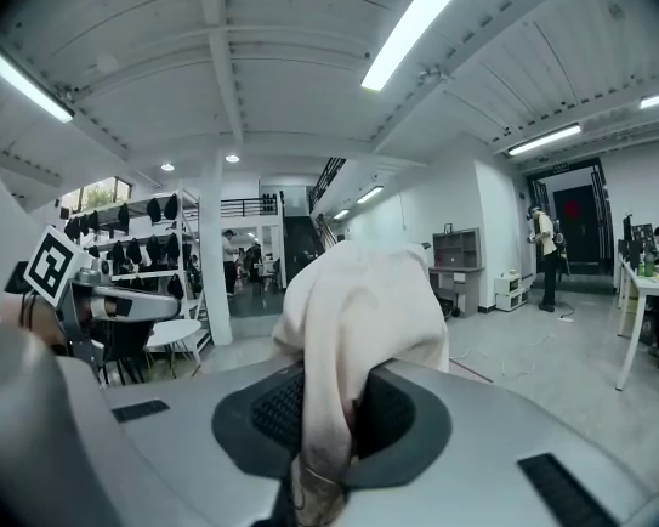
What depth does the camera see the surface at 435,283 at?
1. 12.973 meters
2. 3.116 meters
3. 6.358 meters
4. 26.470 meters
2
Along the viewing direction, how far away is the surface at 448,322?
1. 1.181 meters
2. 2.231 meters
2
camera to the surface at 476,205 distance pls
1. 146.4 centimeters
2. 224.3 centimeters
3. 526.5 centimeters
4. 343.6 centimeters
2
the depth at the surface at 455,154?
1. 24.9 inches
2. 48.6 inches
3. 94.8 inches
3
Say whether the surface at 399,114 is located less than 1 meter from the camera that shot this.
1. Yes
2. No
2
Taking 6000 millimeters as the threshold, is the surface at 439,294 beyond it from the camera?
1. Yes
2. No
2
